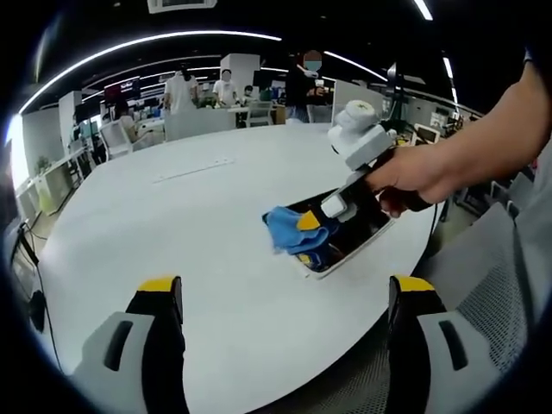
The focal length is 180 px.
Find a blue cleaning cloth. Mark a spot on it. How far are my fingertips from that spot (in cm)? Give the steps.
Where the fingertips would meet: at (280, 277), depth ≈ 12.4 cm
Blue cleaning cloth: at (288, 239), depth ≈ 28.0 cm
Forward = object depth - fingertip depth = 28.0 - 12.4 = 15.6 cm
Right of the fingertips ≈ 1.0 cm
Down from the fingertips ≈ -0.1 cm
Straight-line distance = √(forward² + right² + down²) = √(15.6² + 1.0² + (-0.1)²) = 15.6 cm
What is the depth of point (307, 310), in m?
0.20
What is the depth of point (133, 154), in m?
0.85
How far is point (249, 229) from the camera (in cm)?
33.2
